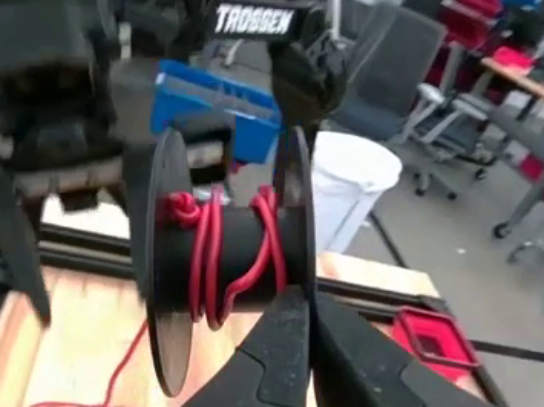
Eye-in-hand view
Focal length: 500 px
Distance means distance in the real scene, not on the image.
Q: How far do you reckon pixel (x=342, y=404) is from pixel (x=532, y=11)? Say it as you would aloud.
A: Two hundred twelve inches.
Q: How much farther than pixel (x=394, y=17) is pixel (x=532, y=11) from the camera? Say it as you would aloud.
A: Sixty-two inches.
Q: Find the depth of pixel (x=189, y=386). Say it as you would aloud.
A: Twenty-four inches.
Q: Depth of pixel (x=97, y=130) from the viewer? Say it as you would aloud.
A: Ten inches.
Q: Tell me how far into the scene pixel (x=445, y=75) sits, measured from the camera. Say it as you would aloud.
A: One hundred forty-one inches.
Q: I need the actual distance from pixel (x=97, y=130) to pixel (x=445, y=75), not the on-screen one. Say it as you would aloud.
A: One hundred forty-four inches.
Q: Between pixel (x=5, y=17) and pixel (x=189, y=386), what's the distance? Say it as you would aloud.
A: Nineteen inches.
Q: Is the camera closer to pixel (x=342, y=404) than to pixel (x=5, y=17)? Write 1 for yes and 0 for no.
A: 1
